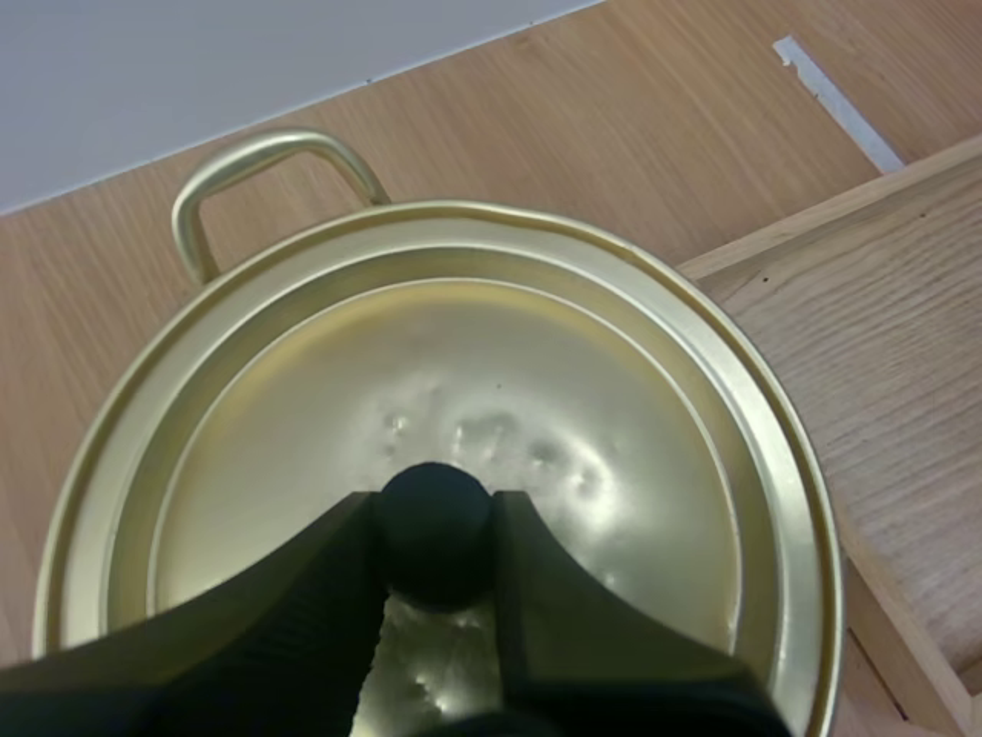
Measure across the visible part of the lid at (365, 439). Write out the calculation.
Actual size ≈ 16.9 cm
Edge pixels: (102, 412), (822, 487)
Size in the image = √((822 − 102)² + (487 − 412)²) = 724 px
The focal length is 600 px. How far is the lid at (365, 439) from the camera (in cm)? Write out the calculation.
Distance = focal length × actual size / size in the image = 600 × 16.9 / 724 = 14.0 cm
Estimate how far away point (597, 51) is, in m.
0.277
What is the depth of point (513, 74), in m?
0.271
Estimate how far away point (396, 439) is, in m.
0.138
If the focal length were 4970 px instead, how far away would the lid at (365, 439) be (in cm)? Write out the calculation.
Distance = focal length × actual size / size in the image = 4970 × 16.9 / 724 = 116.0 cm
